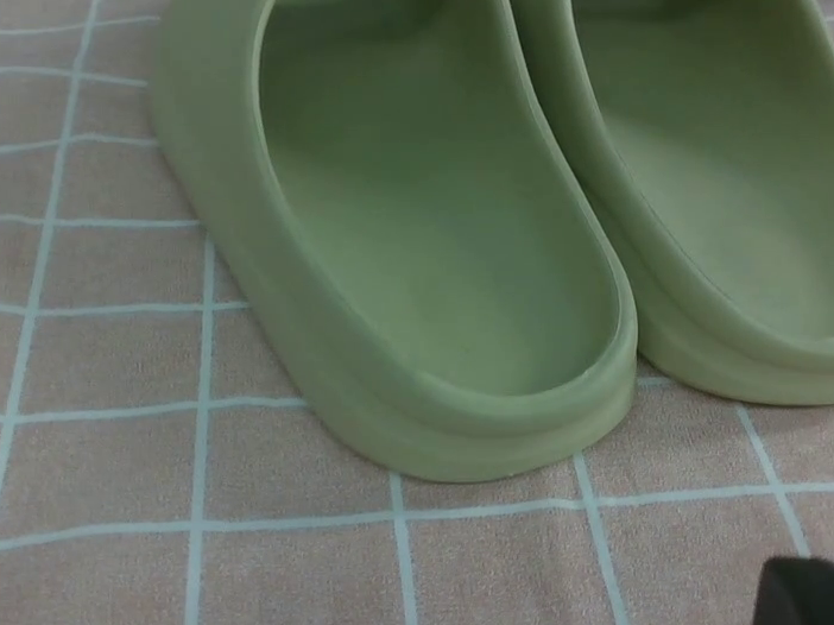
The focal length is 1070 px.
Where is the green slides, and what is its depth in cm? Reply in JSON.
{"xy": [421, 207], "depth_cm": 32.1}
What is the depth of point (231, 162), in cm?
30.3
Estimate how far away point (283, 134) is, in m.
0.35
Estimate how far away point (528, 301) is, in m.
0.29
